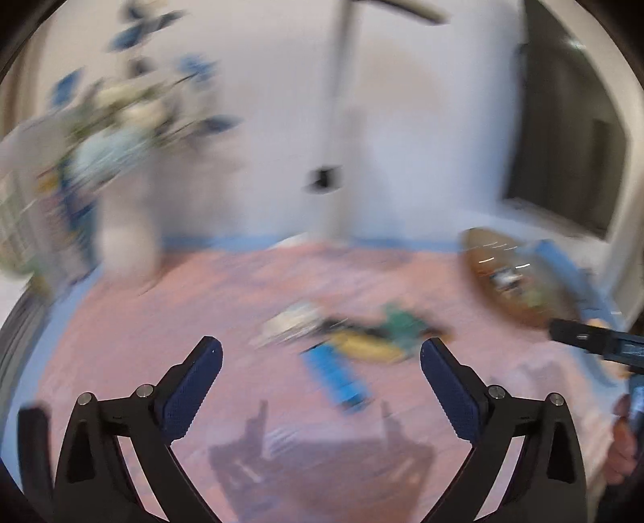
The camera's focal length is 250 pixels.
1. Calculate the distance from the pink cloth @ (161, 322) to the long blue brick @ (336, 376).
7.6 in
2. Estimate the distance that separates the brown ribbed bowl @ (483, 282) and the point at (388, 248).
6.5 in
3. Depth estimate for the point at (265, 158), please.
14.8 in
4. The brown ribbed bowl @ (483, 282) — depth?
12.2 in
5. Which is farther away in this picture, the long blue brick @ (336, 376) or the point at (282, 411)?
The long blue brick @ (336, 376)
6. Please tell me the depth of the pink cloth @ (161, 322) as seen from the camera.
8.9 in
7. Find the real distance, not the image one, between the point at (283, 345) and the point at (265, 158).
11.8 in
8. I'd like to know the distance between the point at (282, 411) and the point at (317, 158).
14.6 in
